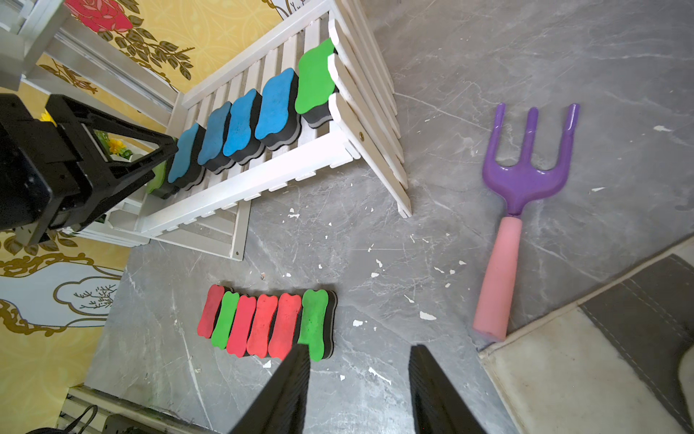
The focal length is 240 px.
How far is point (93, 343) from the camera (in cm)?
54.6
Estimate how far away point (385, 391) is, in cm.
24.2
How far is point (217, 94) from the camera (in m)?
0.331
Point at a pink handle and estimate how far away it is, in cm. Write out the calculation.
Location: (490, 324)
Edges: (488, 338), (509, 216)
Size in the image = √((509 − 488)² + (338 − 216)²) = 124 px
Actual size ≈ 10.4 cm
Distance = focal length × actual size ÷ size in the image = 240 × 10.4 ÷ 124 = 20.1 cm
